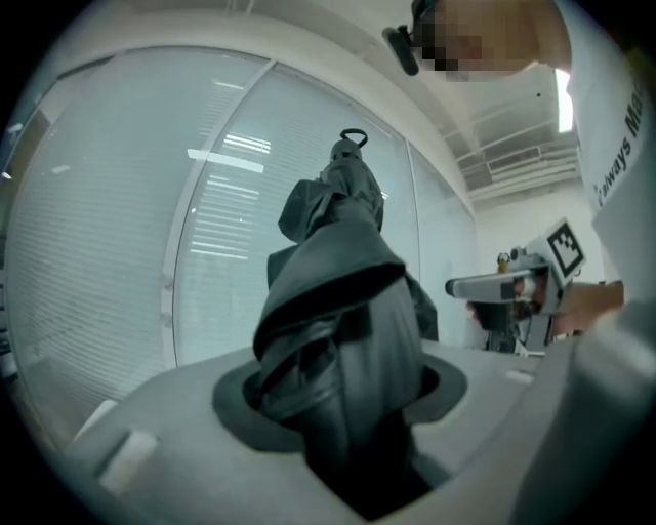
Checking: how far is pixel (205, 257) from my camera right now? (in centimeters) I'd say 38.8 cm.
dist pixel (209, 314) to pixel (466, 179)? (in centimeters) Roughly 404.7 cm in a straight line.
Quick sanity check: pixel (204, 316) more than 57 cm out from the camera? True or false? false
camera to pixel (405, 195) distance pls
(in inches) Somewhere near 37.9 in.
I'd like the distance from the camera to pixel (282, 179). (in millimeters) Somewhere near 538 mm.
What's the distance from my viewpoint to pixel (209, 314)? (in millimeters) That's 378 mm.
